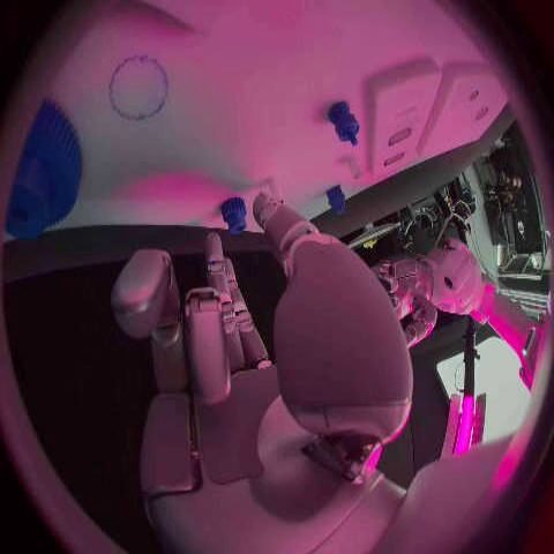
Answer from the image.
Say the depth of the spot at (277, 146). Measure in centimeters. 8.8 centimeters
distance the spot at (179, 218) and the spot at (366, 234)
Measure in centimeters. 160.1 centimeters
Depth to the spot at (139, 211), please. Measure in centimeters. 8.2 centimeters
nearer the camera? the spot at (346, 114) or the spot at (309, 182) the spot at (346, 114)
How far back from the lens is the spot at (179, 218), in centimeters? 11.6 centimeters
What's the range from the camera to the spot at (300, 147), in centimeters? 9.4 centimeters
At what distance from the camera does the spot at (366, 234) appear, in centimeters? 133.8 centimeters
